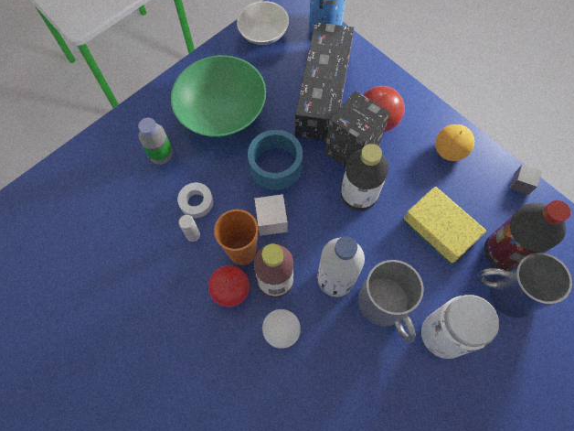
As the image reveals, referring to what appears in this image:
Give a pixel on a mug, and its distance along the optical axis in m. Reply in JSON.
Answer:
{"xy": [392, 296], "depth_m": 0.825}

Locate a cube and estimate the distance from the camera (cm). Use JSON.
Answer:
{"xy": [526, 179], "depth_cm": 86.9}

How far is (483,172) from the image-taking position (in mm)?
911

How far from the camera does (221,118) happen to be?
954mm

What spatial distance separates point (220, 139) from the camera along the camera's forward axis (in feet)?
3.09

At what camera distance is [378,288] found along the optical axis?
32.65 inches

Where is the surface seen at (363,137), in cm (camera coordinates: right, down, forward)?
(12.1, -12.4, 80.7)

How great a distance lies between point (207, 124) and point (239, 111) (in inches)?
2.60

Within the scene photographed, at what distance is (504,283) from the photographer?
776mm

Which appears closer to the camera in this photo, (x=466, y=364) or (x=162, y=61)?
(x=466, y=364)

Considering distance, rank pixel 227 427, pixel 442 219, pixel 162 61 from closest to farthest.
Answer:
pixel 227 427
pixel 442 219
pixel 162 61

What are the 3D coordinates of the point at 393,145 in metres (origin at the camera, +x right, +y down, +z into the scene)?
(0.195, -0.130, 0.933)

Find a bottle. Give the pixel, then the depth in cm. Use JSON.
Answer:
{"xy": [364, 177], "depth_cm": 78.2}

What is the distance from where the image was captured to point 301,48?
1.02 metres

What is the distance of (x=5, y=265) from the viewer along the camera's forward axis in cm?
85.0

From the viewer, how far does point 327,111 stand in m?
0.88

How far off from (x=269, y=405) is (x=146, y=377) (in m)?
0.20

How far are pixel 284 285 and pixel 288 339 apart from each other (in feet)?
0.26

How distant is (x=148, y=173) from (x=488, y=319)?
61.4cm

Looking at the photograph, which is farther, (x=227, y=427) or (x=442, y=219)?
(x=442, y=219)
